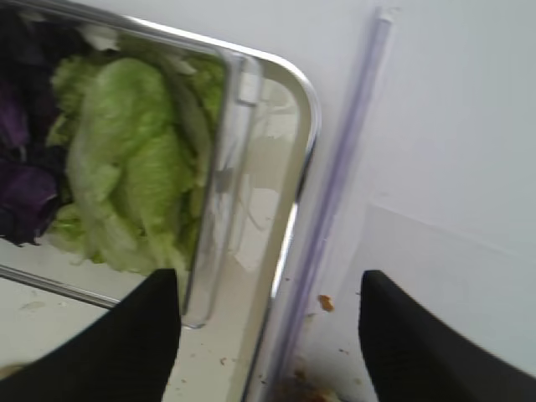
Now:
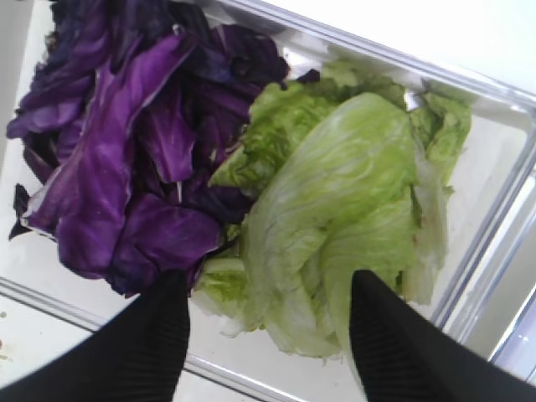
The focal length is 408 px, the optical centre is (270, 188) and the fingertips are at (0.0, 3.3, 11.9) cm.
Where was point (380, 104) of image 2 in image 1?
[135, 65]
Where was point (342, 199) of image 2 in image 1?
[116, 137]
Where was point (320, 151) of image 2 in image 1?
[94, 103]
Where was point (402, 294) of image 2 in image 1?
[190, 211]
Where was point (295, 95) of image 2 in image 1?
[81, 66]
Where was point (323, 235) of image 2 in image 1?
[117, 169]
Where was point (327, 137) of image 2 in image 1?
[97, 92]
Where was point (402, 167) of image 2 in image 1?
[160, 111]
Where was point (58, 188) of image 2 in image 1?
out of view
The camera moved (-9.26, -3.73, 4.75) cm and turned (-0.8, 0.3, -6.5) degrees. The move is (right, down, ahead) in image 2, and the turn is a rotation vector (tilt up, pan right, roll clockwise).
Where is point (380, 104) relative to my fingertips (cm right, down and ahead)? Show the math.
Match in image 1: (135, 65)
Lens distortion: small
Without the rotation = (135, 65) rotated by (0.8, -0.3, 6.5) degrees = (147, 44)
Shift in x = 147 − 380 = -233 px
Pixels from centre = 147 − 270 = -123 px
Depth = (focal length × move right − pixels from centre × move ahead) ÷ shift = (408 × (-9.26) − (-123) × 4.75) ÷ (-233) = (-3778.08 − (-584.25)) ÷ (-233) = -3193.83 ÷ (-233) = 13.7 cm
Right of the camera = (x − centre x) × depth ÷ focal length = (380 − 270) × 13.7 ÷ 408 = 3.7 cm
Down from the camera = (y − centre y) × depth ÷ focal length = (104 − 188) × 13.7 ÷ 408 = -2.8 cm
Offset = (right, down, depth) − fingertips = (3.7, -2.8, 13.7) − (0.0, 3.3, 11.9) = (3.7, -6.1, 1.8) cm
Is that point where the fingertips would close? no
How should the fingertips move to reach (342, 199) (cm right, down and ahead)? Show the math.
Match in image 1: (116, 137)
Lens distortion: small
Without the rotation = (116, 137) rotated by (0.8, -0.3, 6.5) degrees = (120, 114)
Shift in x = 120 − 342 = -222 px
Pixels from centre = 120 − 270 = -150 px
Depth = (focal length × move right − pixels from centre × move ahead) ÷ shift = (408 × (-9.26) − (-150) × 4.75) ÷ (-222) = (-3778.08 − (-712.5)) ÷ (-222) = -3065.58 ÷ (-222) = 13.8 cm
Right of the camera = (x − centre x) × depth ÷ focal length = (342 − 270) × 13.8 ÷ 408 = 2.4 cm
Down from the camera = (y − centre y) × depth ÷ focal length = (199 − 188) × 13.8 ÷ 408 = 0.4 cm
Offset = (right, down, depth) − fingertips = (2.4, 0.4, 13.8) − (0.0, 3.3, 11.9) = (2.4, -2.9, 1.9) cm
Is that point where the fingertips would close? no
